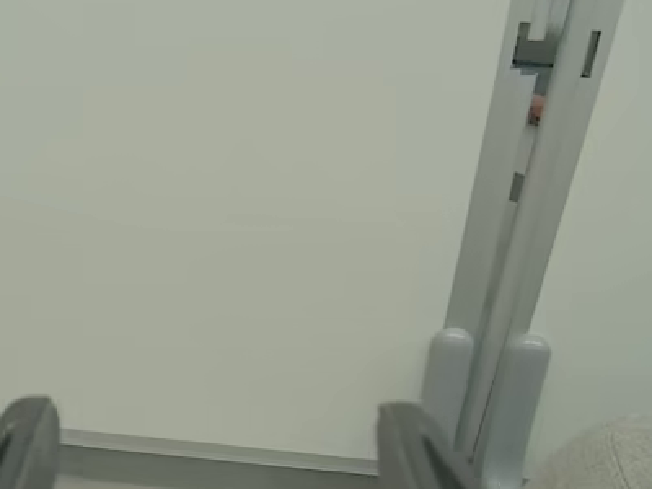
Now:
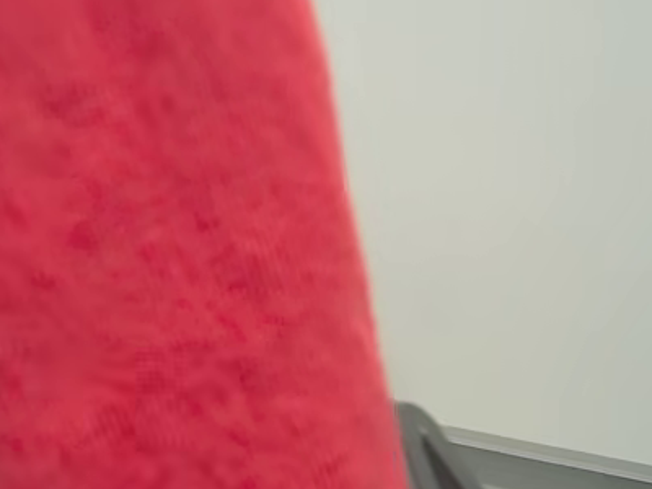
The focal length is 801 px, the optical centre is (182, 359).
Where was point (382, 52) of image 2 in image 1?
out of view
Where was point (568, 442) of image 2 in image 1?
[209, 435]
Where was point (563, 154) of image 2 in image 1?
[171, 155]
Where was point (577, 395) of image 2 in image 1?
[212, 389]
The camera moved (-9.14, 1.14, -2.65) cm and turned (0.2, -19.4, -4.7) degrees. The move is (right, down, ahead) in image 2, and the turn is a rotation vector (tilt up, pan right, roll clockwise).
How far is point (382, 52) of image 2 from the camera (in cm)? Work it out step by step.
Same point in image 1: out of view, so can't triangulate
Depth ≈ 70.7 cm
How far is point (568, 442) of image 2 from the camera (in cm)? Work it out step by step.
Same point in image 1: (209, 435)
Lens distortion: small
Corrected for the turn = (209, 435) rotated by (-0.2, 19.4, 4.7) degrees = (487, 457)
Disparity in x = 487 - 568 = -81 px
Pixels from centre = 487 - 182 = 305 px
Depth = (focal length × move right - pixels from centre × move ahead) / disparity = (801 × (-9.14) - 305 × (-2.65)) / (-81) = (-7321.14 - (-808.25)) / (-81) = -6512.89 / (-81) = 80.4 cm
